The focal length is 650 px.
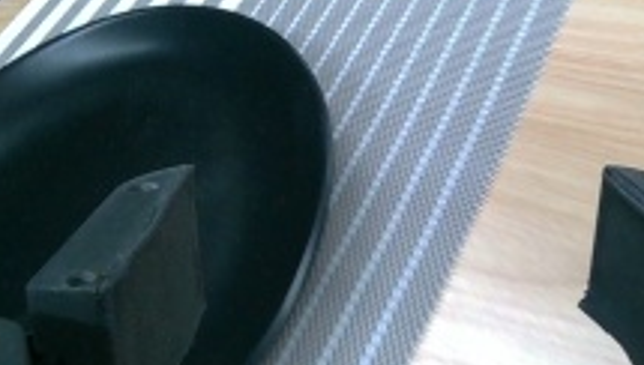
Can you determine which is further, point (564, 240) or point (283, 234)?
point (283, 234)

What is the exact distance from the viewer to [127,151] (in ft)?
0.909

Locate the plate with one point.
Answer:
[70, 183]

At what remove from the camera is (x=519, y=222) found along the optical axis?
8.03 inches

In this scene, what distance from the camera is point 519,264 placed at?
0.197m

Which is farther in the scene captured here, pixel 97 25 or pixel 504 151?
pixel 97 25

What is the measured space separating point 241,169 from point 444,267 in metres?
0.088

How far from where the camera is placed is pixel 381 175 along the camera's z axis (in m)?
0.231

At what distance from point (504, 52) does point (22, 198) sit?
209 millimetres

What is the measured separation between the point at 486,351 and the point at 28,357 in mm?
145

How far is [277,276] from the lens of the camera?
0.692 feet

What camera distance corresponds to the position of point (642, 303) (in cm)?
8.6

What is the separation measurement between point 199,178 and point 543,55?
138mm

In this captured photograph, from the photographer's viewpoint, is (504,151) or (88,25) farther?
(88,25)

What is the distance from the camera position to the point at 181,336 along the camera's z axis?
91 mm

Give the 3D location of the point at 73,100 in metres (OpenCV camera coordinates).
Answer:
(-0.112, -0.038, 0.299)

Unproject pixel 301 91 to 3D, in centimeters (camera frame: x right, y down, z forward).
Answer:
(-0.7, -3.3, 23.8)

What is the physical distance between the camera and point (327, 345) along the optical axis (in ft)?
0.667
